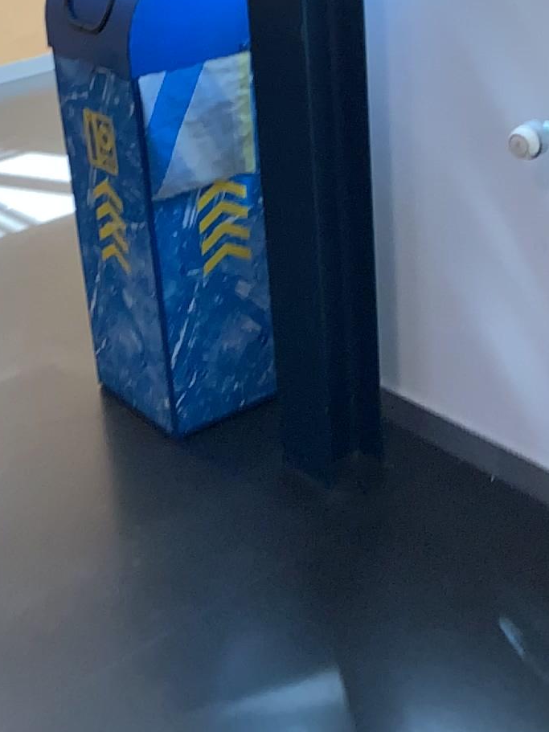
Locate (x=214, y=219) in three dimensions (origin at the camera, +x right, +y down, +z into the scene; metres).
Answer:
(-0.13, -0.32, 2.80)

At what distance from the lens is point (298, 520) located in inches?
104

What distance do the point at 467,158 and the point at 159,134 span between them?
639mm

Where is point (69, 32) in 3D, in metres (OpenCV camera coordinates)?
(-0.42, -0.68, 2.59)

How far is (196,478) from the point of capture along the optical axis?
2816mm

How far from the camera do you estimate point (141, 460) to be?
2.89m

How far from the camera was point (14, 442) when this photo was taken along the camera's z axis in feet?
9.80

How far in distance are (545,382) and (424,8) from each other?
756 mm

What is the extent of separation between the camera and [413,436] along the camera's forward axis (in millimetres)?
2874

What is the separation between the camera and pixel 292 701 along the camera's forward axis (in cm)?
220

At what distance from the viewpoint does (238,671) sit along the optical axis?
2268mm

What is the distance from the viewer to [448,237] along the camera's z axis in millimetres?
2594

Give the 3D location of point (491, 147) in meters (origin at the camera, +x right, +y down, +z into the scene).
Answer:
(0.41, -0.41, 2.40)

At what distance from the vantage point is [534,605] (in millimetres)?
2365
